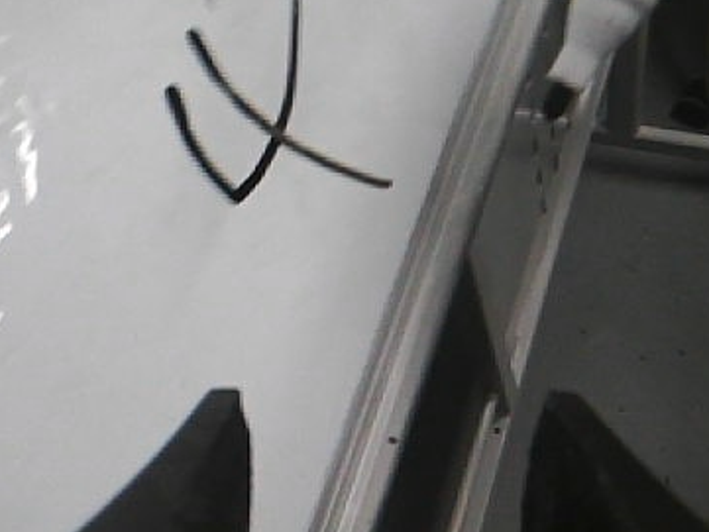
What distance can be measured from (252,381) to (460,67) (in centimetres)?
12.8

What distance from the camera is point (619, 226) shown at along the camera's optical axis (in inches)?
47.59

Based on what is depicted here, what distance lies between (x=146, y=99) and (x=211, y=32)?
2.9cm

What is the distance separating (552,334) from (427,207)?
89.3 cm

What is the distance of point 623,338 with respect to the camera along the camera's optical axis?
1.148 meters

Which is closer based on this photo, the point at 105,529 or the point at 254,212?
the point at 105,529

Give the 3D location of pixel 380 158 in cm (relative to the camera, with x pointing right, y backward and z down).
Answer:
(0.8, -29.5, -3.3)

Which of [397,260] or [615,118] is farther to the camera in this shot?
[615,118]

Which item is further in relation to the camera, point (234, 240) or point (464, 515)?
point (464, 515)

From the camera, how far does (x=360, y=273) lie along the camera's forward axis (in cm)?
28.6

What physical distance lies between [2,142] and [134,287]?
47mm

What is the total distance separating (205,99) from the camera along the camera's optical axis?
0.263 meters

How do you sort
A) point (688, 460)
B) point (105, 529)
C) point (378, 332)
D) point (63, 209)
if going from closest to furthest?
point (105, 529) → point (63, 209) → point (378, 332) → point (688, 460)

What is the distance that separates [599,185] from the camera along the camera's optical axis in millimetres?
1236

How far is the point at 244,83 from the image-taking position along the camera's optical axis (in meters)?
0.271

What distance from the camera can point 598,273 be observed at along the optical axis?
3.894 feet

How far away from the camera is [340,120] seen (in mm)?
288

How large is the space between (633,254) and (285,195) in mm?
986

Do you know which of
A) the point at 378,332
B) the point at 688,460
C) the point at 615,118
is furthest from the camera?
the point at 615,118

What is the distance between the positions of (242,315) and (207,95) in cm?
6.1

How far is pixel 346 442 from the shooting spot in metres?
0.276

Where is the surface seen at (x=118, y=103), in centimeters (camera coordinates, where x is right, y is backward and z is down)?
(-6.1, -25.0, -4.2)

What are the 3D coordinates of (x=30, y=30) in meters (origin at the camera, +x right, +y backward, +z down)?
(-0.080, -0.239, -0.058)
